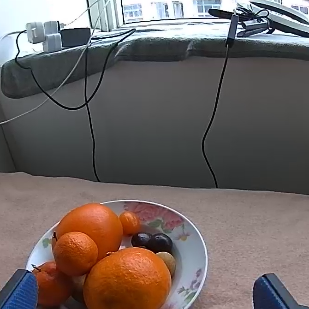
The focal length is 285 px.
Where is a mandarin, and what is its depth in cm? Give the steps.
Location: (75, 253)
Edges: (71, 232), (80, 276)
Span in pixels = sqrt((80 - 71)^2 + (276 - 232)^2) = 45 px
Real span: about 3.6 cm
Depth = focal length * real span / span in pixels = 285 * 3.6 / 45 = 22.8 cm
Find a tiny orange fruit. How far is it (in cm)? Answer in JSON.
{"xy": [129, 223], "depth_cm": 30.1}
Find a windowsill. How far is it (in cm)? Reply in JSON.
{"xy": [179, 39], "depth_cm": 40.8}
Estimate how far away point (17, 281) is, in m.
0.097
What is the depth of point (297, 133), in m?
0.421
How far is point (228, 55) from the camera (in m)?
0.389
